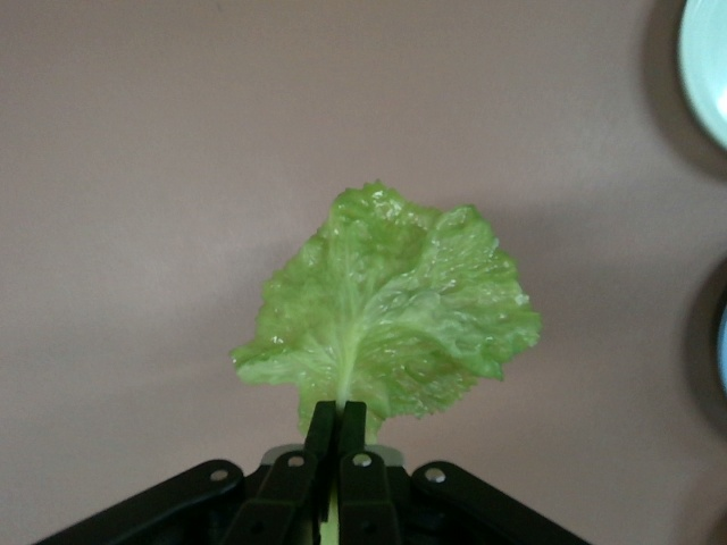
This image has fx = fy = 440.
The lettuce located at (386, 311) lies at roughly 6.6 inches from the camera.
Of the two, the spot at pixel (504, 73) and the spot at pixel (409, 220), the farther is the spot at pixel (504, 73).
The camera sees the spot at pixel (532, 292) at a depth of 13.8 inches.
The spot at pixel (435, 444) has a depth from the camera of 14.4 inches.
